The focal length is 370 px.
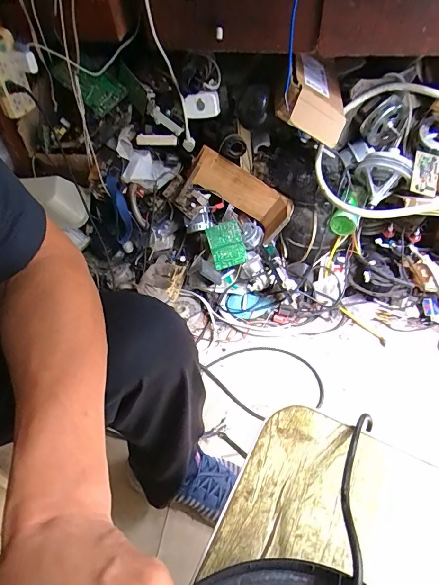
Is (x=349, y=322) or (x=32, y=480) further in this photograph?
(x=349, y=322)

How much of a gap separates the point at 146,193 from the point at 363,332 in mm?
727

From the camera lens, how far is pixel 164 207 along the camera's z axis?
110.8cm

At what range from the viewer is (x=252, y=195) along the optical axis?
1.057m

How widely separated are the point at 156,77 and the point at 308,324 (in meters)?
0.753

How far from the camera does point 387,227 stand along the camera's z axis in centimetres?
102.5

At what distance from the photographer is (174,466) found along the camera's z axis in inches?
20.00

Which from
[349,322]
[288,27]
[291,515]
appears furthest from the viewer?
[349,322]

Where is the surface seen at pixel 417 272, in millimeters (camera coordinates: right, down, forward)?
(546, -55, 1008)

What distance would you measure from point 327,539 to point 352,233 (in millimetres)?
852

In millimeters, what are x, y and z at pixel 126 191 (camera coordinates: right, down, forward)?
(-256, -277, 1004)

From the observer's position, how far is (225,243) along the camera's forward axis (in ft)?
3.367

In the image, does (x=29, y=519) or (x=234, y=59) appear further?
(x=234, y=59)

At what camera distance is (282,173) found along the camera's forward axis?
1.028 m

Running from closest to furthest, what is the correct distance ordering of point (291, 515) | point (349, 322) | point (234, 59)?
point (291, 515) < point (234, 59) < point (349, 322)

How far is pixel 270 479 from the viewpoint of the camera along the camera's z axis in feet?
1.038

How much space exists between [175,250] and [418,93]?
792 mm

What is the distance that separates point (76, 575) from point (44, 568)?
0.018 metres

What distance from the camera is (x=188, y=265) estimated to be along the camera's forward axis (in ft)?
3.622

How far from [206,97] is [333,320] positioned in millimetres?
671

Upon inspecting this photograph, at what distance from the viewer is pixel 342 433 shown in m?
0.345

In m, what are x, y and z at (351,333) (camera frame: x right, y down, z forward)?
(0.361, 0.113, 1.001)

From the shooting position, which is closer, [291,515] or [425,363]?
[291,515]
